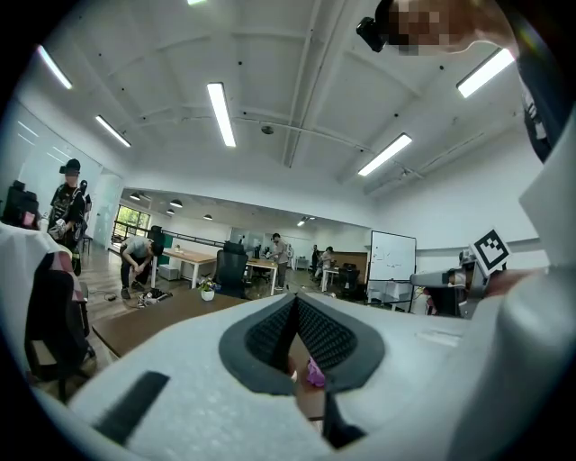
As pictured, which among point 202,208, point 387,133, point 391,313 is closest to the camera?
point 391,313

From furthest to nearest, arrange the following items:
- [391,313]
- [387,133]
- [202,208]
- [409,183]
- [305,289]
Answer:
[202,208] → [305,289] → [409,183] → [387,133] → [391,313]

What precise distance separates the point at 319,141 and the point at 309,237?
371.4cm

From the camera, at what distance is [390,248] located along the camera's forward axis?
2223 millimetres

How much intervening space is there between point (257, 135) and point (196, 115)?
1525 millimetres

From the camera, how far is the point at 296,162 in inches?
129.60

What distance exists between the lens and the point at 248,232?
16.764 feet

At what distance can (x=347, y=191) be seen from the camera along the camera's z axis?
3.64 metres

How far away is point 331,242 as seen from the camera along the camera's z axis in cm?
552.4

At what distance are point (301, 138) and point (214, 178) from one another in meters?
2.32

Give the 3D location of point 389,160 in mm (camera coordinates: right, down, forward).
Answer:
(1881, -1298, 2175)

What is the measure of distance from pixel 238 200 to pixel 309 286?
11.222 ft

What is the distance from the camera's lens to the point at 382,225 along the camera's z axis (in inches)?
133.73

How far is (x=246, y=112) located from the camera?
2.14 meters

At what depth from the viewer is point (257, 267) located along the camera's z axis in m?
4.28

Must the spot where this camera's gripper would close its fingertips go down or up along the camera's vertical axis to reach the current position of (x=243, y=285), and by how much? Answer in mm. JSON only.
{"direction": "down", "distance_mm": 848}

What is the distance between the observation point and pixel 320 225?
5760mm

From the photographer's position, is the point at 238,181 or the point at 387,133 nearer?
the point at 387,133

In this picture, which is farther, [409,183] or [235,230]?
[235,230]

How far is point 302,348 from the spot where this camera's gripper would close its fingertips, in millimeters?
588

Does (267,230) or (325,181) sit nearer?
(325,181)

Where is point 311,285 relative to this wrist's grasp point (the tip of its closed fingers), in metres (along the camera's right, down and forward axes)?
(0.643, 1.962, 4.300)

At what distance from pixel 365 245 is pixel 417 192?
204.0cm

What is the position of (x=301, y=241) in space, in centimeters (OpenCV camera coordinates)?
(33.2, 59.1, 542.2)

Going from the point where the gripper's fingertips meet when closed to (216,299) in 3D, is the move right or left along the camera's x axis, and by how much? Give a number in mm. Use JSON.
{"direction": "left", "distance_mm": 529}

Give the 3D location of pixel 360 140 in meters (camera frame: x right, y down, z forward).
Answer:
(1.354, -1.748, 2.289)

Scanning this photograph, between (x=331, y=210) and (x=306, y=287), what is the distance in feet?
8.48
